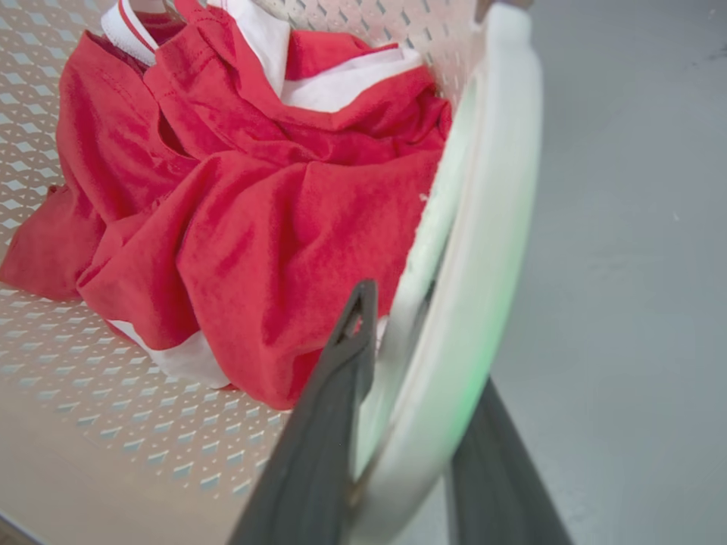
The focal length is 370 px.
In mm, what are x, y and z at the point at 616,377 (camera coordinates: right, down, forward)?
(149, 62, 210)

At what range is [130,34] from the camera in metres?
0.216

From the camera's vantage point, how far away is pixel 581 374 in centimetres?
21.7

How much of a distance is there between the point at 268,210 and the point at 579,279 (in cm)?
18.3

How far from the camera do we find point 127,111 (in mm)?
218

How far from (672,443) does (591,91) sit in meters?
0.213

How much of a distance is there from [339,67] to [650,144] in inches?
7.24

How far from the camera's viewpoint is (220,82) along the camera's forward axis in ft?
0.674

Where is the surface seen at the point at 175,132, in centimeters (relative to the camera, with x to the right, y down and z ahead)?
(-10.5, -7.8, 21.3)

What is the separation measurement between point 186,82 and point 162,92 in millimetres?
14

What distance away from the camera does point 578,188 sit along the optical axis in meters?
0.218

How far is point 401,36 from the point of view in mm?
187

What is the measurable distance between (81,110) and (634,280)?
335 millimetres

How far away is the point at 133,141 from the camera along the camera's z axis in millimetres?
220

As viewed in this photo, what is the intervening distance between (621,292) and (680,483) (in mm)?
114

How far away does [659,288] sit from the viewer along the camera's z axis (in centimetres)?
20.3

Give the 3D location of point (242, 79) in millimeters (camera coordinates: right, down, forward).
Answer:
(-64, -103, 202)

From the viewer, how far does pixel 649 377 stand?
0.204 metres
